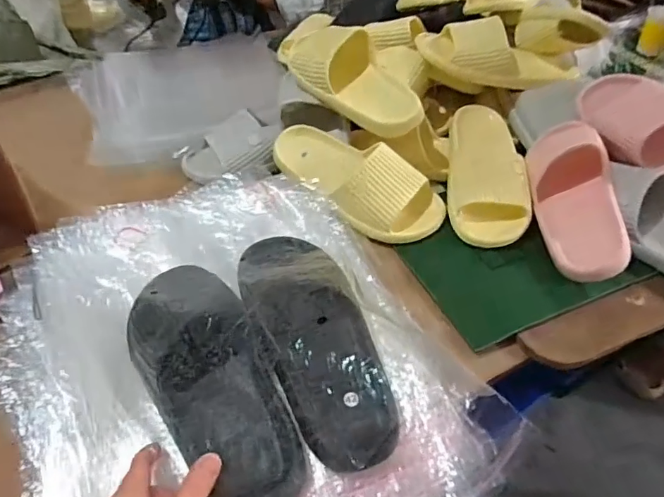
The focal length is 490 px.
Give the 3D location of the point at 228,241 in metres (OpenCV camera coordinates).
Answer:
(-0.126, -0.009, 0.586)

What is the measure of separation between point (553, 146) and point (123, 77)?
2.632ft

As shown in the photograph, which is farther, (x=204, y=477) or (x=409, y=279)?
(x=409, y=279)

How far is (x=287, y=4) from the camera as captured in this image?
1.22 m

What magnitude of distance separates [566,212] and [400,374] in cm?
32.0

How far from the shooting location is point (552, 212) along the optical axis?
2.045 ft

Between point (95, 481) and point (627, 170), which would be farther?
point (627, 170)

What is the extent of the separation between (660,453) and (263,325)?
4.589ft

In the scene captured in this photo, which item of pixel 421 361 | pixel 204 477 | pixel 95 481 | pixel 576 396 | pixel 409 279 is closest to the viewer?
pixel 204 477

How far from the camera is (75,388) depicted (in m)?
0.45

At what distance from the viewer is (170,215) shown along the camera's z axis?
0.61m

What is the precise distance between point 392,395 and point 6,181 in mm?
525

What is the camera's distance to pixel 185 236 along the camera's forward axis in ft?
1.93

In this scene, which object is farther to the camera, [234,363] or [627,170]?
[627,170]

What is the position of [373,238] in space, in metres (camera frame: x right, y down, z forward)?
(0.055, -0.013, 0.634)

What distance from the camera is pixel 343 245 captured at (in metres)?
0.59

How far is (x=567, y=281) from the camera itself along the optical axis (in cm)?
57.7

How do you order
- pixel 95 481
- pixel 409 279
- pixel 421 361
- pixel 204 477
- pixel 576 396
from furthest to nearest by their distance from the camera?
pixel 576 396, pixel 409 279, pixel 421 361, pixel 95 481, pixel 204 477

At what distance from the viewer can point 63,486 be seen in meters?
0.40

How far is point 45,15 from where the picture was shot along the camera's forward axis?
2.34 metres

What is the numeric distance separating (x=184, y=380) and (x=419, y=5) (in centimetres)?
78.5

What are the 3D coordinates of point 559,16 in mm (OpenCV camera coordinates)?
(338, -345, 722)

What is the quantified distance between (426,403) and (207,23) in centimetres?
117.7
